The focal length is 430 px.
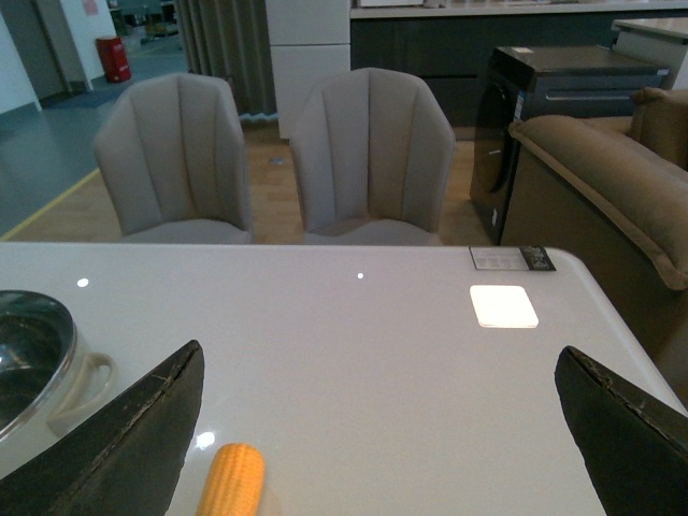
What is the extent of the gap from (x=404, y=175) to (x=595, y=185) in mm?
546

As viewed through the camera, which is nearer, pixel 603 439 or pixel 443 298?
pixel 603 439

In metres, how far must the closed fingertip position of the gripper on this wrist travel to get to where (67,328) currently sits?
0.42

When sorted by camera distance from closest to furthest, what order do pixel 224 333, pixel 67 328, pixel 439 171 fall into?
pixel 67 328
pixel 224 333
pixel 439 171

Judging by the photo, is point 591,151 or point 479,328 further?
point 591,151

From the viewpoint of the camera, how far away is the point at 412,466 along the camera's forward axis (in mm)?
443

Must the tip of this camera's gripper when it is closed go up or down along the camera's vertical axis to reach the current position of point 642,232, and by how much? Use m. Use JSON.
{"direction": "up", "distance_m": 0.095}

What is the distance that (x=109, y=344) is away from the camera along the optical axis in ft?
1.96

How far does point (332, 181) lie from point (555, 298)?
83.4 centimetres

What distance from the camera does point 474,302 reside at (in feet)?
2.22

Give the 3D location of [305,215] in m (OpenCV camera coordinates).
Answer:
(-0.123, -0.152, 1.375)

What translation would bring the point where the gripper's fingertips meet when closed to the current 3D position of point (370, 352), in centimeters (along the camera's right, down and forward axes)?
(2.8, 10.0, 48.7)

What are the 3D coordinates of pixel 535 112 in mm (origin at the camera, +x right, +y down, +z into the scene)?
(778, -612, 1727)

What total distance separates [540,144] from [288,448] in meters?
1.50

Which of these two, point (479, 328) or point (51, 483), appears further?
point (479, 328)

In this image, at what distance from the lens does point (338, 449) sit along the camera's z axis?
456 millimetres

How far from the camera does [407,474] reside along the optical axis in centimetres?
43.5

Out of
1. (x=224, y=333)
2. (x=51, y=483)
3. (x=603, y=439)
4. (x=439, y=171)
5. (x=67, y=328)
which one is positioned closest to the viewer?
(x=51, y=483)

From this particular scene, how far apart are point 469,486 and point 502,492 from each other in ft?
0.10

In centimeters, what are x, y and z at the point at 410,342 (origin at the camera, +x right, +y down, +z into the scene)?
(9.3, 11.2, 60.3)

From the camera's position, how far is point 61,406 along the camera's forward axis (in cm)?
35.8

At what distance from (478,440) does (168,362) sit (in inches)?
18.03

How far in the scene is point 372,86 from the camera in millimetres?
1224

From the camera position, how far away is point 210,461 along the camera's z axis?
17.23 inches

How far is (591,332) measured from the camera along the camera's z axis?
0.62 meters

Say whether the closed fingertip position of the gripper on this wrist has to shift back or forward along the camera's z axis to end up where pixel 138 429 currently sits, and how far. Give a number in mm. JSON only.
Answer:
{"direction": "back", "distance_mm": 28}
